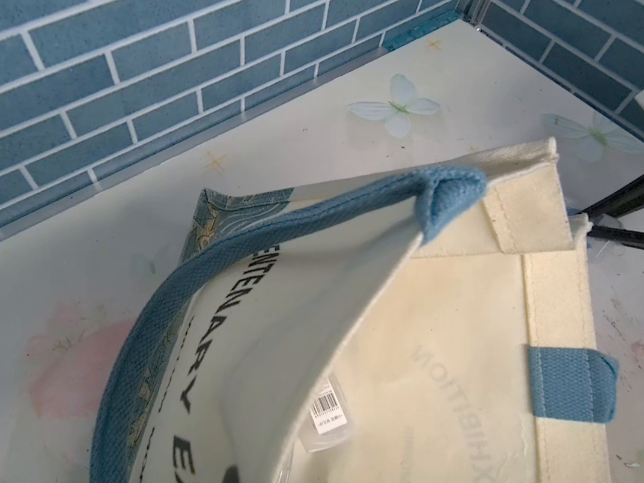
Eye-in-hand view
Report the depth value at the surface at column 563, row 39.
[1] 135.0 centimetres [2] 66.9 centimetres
[2] 66.9 centimetres
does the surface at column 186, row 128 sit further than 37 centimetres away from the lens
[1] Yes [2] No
[1] Yes
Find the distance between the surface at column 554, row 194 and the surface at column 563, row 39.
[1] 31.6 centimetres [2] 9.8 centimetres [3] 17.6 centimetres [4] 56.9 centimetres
[4] 56.9 centimetres
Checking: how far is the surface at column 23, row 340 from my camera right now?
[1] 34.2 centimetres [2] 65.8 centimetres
[1] 34.2 centimetres
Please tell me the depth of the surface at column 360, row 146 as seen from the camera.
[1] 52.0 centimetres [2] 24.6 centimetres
[1] 52.0 centimetres
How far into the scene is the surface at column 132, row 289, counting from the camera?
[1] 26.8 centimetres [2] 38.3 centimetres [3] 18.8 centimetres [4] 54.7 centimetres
[2] 38.3 centimetres
